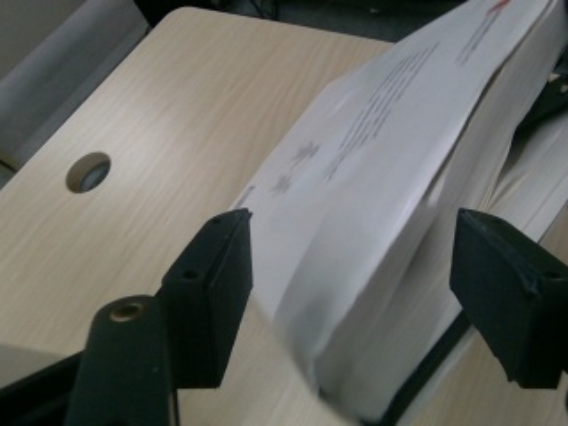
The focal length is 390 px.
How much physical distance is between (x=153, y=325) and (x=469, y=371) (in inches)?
8.99

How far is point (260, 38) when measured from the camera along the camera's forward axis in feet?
1.440

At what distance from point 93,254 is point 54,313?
5.4 cm

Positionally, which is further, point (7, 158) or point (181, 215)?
point (7, 158)

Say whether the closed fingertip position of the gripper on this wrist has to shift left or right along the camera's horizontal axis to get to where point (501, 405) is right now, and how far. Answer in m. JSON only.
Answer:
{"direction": "right", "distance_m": 0.109}

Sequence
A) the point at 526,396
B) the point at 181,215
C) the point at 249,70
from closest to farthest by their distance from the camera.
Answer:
the point at 526,396 → the point at 181,215 → the point at 249,70

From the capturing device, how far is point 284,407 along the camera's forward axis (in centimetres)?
24.7

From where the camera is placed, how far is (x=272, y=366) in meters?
0.261

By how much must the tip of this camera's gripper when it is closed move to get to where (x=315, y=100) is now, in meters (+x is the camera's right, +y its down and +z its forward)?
(0.010, -0.111, 0.245)

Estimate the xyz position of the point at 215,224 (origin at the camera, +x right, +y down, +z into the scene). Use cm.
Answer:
(-1.6, 0.3, 9.4)

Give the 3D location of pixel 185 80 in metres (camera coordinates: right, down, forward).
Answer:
(-0.108, -0.146, 0.433)

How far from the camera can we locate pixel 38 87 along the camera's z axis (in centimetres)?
155.9

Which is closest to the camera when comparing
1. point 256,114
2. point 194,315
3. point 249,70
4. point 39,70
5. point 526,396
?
point 194,315

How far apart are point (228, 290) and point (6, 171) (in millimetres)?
1639

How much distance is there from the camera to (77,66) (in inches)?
63.26

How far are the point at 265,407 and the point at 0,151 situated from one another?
152.4cm

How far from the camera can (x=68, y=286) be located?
0.336 m

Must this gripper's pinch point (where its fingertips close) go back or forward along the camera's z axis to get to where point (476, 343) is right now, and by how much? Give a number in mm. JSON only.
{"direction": "forward", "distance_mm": 123}

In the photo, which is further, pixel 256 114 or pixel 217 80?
pixel 217 80

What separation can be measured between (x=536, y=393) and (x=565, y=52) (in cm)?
19.1

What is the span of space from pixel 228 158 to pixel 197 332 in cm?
30.1

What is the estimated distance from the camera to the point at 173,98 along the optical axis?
423mm

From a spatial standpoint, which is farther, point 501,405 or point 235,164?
point 235,164

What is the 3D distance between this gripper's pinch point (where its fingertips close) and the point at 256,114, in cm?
29.2

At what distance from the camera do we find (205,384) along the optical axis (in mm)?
75

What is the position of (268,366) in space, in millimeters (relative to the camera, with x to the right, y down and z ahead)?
(-10, 104, 262)

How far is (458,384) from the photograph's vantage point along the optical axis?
22.7 centimetres
